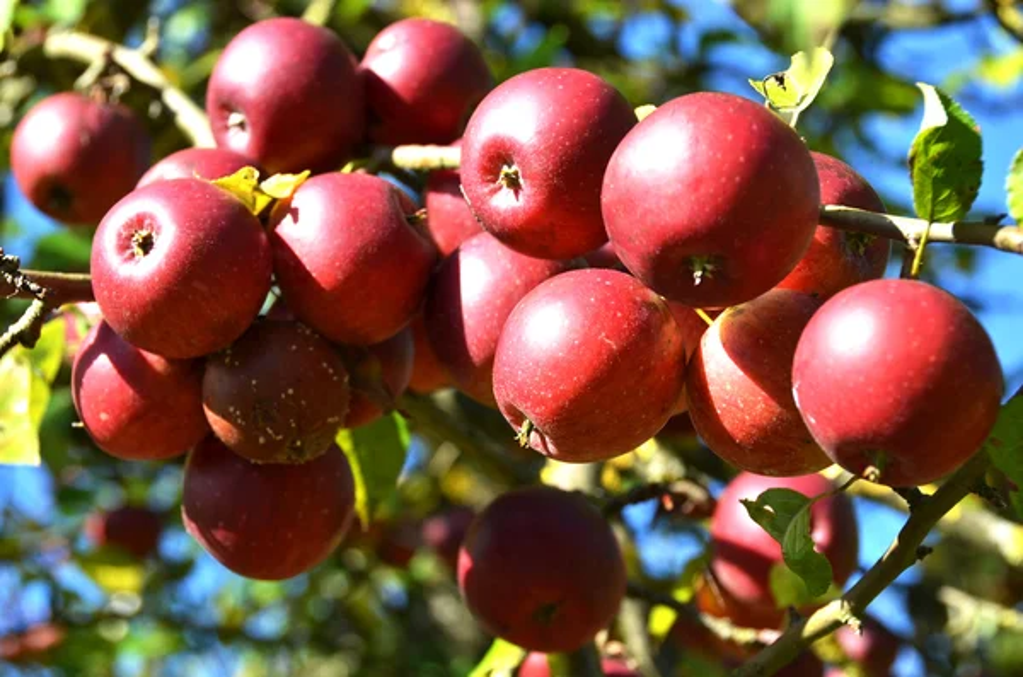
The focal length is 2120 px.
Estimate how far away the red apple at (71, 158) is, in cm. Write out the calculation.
Edge pixels: (9, 158), (149, 158)
Physical size ≈ 6.0 cm
Size in pixels = 149 - 9 = 140 px
Depth = focal length · physical size / size in pixels = 2120 · 6.0 / 140 = 90.9 cm
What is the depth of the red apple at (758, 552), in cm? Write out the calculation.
Edge pixels: (775, 477), (775, 627)
Physical size ≈ 6.4 cm
Size in pixels = 627 - 477 = 150 px
Depth = focal length · physical size / size in pixels = 2120 · 6.4 / 150 = 90.5 cm
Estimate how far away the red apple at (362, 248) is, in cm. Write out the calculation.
Edge pixels: (352, 172), (352, 344)
Physical size ≈ 5.9 cm
Size in pixels = 344 - 172 = 172 px
Depth = focal length · physical size / size in pixels = 2120 · 5.9 / 172 = 72.7 cm
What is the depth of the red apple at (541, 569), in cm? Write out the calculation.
Edge pixels: (456, 569), (625, 569)
Physical size ≈ 6.5 cm
Size in pixels = 625 - 456 = 169 px
Depth = focal length · physical size / size in pixels = 2120 · 6.5 / 169 = 81.5 cm
